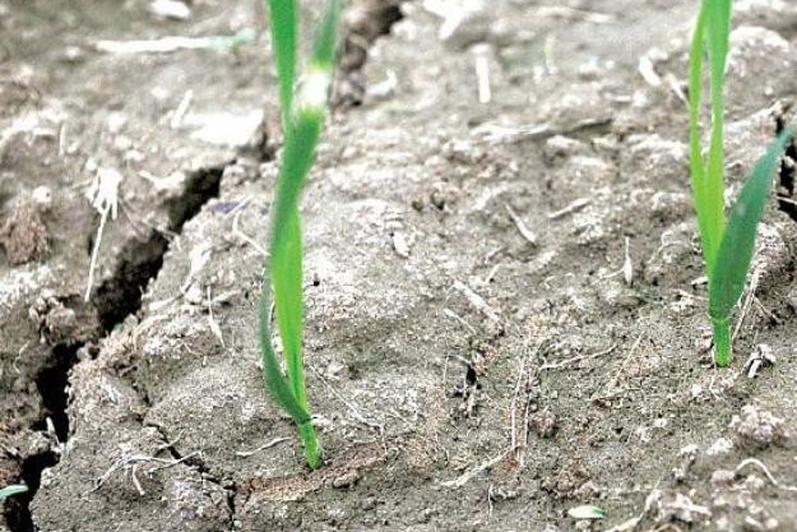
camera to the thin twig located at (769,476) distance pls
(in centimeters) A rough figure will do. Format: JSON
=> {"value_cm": 30}
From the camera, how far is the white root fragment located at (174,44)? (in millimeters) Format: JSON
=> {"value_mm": 434}
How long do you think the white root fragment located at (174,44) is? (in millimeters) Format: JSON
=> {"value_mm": 41}
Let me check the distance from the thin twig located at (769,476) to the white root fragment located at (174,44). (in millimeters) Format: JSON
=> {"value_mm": 206}
